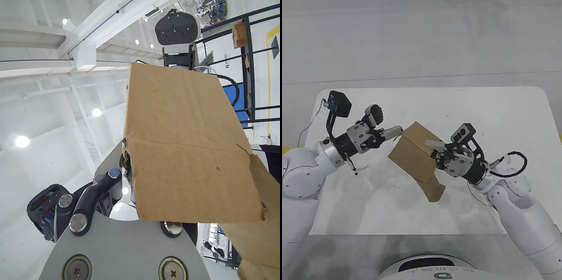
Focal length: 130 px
**Question:** So how far away from us is the point at x=2, y=44 in this picture? Answer in a sentence.
**Answer:** The depth of the point at x=2, y=44 is 1.94 m.

**Question:** what depth is the point at x=0, y=93 at
Answer in a sentence.
**Answer:** The point at x=0, y=93 lies at roughly 2.07 m from the camera.

**Question:** Estimate how far from the lens the point at x=41, y=70 is. Answer in a sentence.
**Answer:** Relative to the camera, the point at x=41, y=70 sits at a depth of 2.27 m.

**Question:** For the log: distance between the point at x=26, y=68 and the point at x=2, y=44? Answer in a sentence.
**Answer:** Taking depth into account, the point at x=26, y=68 and the point at x=2, y=44 are 0.73 m apart.

**Question:** Between the point at x=43, y=47 and the point at x=26, y=68, which is further from where the shot was taken? Answer in a sentence.
**Answer:** In terms of distance to the camera, between the point at x=26, y=68 and the point at x=43, y=47 the larger belongs to the point at x=43, y=47.

**Question:** What's the range from the camera to the point at x=37, y=126? Answer in a sentence.
**Answer:** The depth of the point at x=37, y=126 is 2.53 m.

